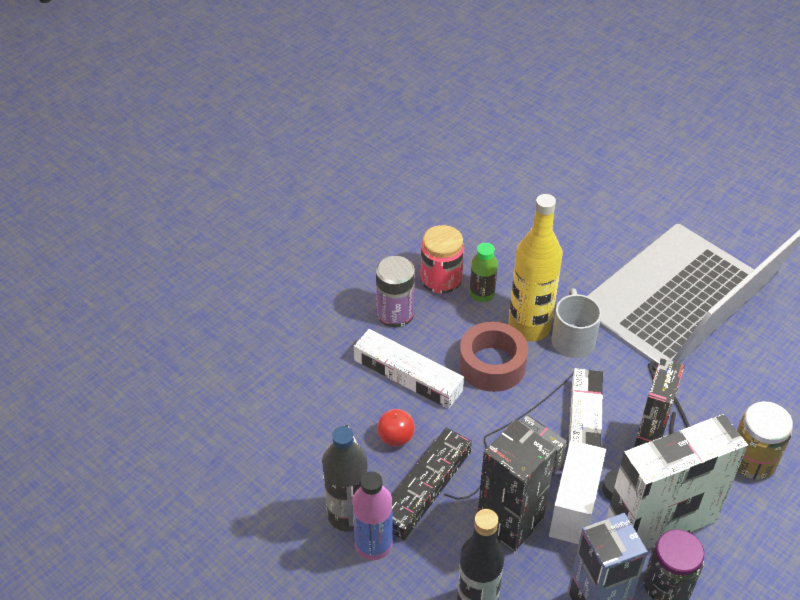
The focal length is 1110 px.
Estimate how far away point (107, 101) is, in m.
2.39
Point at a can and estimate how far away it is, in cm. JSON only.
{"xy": [395, 291], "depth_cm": 188.9}
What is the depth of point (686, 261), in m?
2.06
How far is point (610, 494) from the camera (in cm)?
171.8
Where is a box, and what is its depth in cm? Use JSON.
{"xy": [427, 481], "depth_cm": 171.2}
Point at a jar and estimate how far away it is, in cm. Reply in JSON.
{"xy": [764, 439], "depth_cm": 167.6}
